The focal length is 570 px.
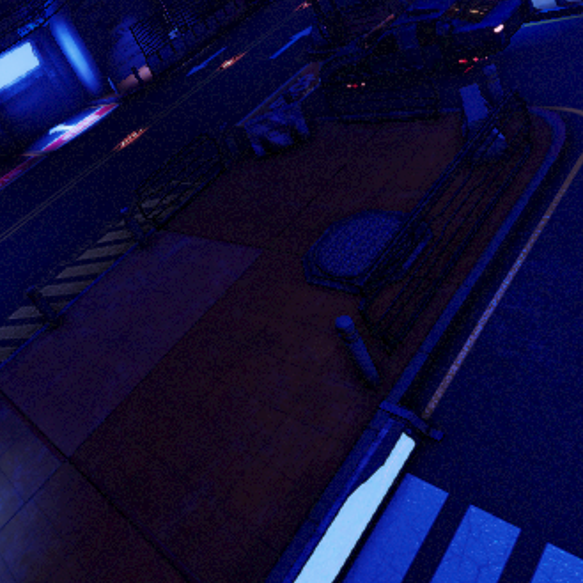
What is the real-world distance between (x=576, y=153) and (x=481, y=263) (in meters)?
3.08

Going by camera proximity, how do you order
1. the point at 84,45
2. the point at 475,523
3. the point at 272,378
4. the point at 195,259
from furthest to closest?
the point at 84,45
the point at 195,259
the point at 272,378
the point at 475,523

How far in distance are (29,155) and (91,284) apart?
17270 millimetres

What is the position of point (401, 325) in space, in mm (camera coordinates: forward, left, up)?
(8376, -1424, -373)

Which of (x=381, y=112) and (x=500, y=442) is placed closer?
(x=500, y=442)

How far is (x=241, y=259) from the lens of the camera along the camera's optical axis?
36.4 feet

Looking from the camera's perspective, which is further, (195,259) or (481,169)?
(195,259)

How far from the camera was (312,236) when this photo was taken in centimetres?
1077

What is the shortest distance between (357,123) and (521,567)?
9936mm

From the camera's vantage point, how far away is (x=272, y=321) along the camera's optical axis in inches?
371

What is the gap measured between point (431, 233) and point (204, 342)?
4063 mm

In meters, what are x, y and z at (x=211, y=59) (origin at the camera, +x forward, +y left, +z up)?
(25.86, 3.83, 11.30)

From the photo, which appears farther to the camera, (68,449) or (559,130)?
(559,130)

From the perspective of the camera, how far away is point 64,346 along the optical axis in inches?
440

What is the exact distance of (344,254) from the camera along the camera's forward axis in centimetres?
983

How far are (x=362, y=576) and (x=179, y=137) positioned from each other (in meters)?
15.4

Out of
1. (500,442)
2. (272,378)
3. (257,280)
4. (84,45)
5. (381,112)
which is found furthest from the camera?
(84,45)

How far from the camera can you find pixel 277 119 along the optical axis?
548 inches

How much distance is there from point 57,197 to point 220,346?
12.8m

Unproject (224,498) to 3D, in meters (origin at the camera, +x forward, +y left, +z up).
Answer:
(7.34, 0.88, -2.40)

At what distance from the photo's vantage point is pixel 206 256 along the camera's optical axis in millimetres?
11698

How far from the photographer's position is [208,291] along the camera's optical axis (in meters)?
10.7

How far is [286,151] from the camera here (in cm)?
1403
